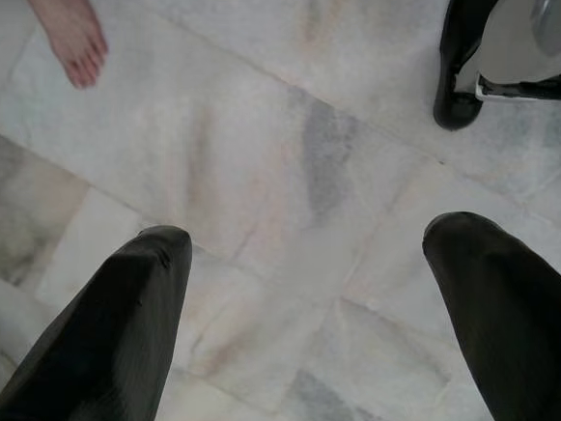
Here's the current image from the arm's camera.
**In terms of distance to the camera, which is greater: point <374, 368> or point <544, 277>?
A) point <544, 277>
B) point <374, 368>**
B

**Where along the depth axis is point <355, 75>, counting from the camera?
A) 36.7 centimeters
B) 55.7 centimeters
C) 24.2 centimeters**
B

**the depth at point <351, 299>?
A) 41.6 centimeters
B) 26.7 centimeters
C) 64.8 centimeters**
C

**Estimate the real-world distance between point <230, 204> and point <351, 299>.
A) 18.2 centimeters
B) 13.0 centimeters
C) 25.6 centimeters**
C

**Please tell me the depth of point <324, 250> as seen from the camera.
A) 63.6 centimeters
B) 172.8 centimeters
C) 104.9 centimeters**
A

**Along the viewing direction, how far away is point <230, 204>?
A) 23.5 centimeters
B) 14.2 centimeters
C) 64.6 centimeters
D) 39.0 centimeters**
C

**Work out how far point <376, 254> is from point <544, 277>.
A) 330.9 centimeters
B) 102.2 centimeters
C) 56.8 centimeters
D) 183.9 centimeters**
C

